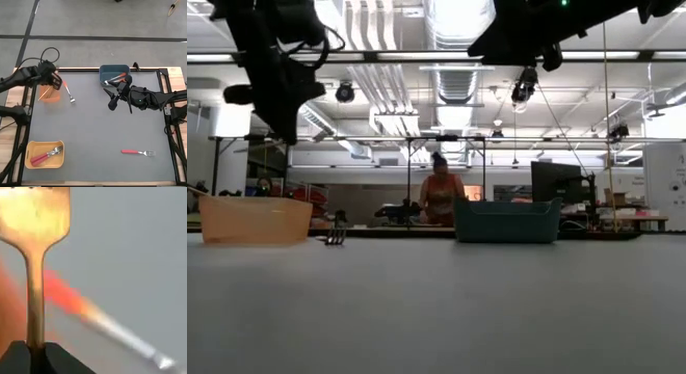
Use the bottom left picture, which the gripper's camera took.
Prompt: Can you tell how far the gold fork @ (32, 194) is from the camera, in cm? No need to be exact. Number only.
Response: 10

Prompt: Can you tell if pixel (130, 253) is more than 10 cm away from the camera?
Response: yes

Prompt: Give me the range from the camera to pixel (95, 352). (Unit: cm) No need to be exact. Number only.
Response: 27

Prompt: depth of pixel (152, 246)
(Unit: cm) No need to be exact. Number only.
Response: 30

